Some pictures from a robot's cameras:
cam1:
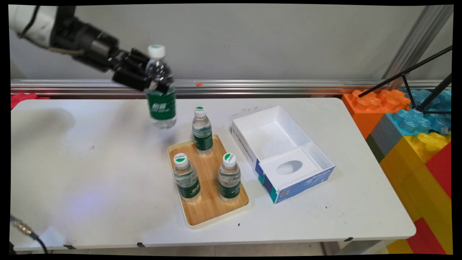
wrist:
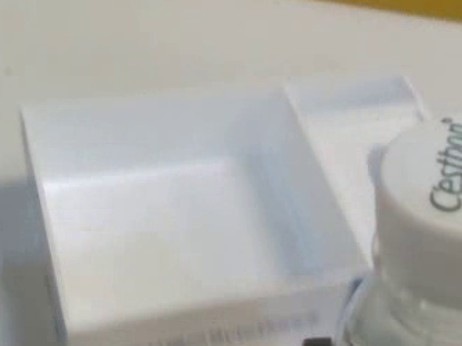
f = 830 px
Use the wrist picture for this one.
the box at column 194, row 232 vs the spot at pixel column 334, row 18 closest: The box at column 194, row 232
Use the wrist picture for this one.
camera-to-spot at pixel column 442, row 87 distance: 80.1 centimeters
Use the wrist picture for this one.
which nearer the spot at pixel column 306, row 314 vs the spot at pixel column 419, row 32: The spot at pixel column 306, row 314
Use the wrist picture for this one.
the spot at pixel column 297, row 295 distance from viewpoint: 51.4 centimeters
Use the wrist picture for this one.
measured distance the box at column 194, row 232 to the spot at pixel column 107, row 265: 7.1 centimeters
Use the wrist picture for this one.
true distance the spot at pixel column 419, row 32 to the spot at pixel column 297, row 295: 43.8 centimeters
